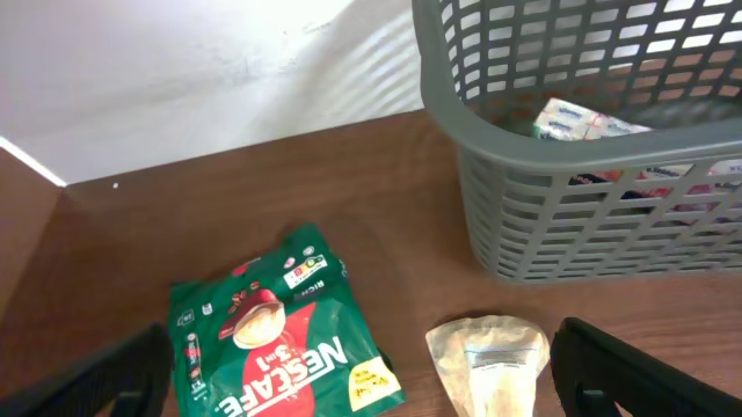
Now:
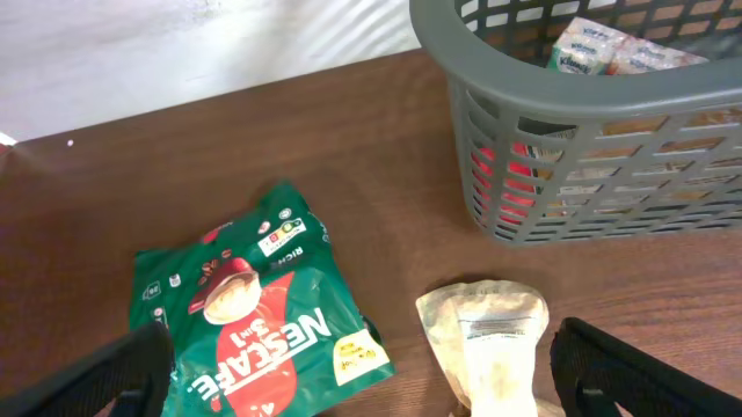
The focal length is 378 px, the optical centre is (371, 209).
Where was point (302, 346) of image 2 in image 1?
[320, 373]
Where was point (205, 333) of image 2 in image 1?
[234, 356]
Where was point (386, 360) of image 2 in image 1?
[398, 388]
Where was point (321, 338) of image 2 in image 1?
[338, 365]
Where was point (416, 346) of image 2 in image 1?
[426, 377]
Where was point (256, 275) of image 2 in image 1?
[282, 304]
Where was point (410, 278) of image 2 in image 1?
[421, 313]
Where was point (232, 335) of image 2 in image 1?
[258, 359]
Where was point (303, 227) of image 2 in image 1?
[324, 263]
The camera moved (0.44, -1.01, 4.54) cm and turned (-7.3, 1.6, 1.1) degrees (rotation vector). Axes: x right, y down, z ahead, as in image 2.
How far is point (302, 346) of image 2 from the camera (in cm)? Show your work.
In image 1: (320, 373)
Lens distortion: small
Corrected for the turn = (320, 373) rotated by (7.3, -1.6, -1.1) degrees = (314, 320)
Disparity in y = 320 - 346 = -26 px
Pixels from centre = 320 - 209 = 111 px
Depth = (focal length * move down - pixels from centre * move ahead) / disparity = (378 * (-1.01) - 111 * 4.54) / (-26) = (-381.78 - 503.94) / (-26) = -885.72 / (-26) = 34.1 cm
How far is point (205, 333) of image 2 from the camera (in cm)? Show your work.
In image 1: (234, 356)
Lens distortion: small
Corrected for the turn = (234, 356) rotated by (7.3, -1.6, -1.1) degrees = (230, 307)
Disparity in y = 307 - 333 = -26 px
Pixels from centre = 307 - 209 = 98 px
Depth = (focal length * move down - pixels from centre * move ahead) / disparity = (378 * (-1.01) - 98 * 4.54) / (-26) = (-381.78 - 444.92) / (-26) = -826.7 / (-26) = 31.8 cm
